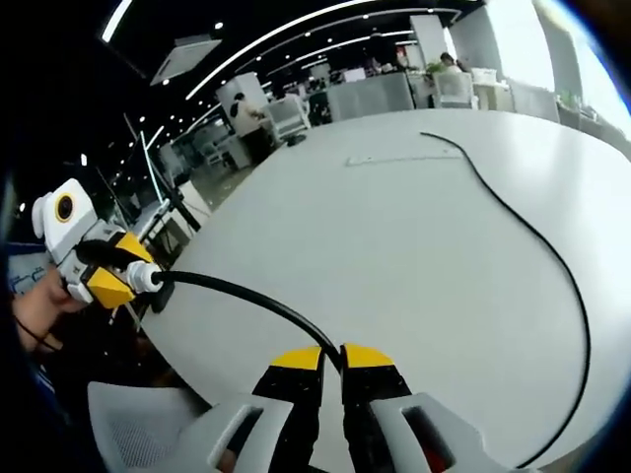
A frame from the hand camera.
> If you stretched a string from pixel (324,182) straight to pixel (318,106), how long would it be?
248.5 cm
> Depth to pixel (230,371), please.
21.9 cm
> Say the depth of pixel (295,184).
54.2 cm
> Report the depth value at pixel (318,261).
30.9 cm
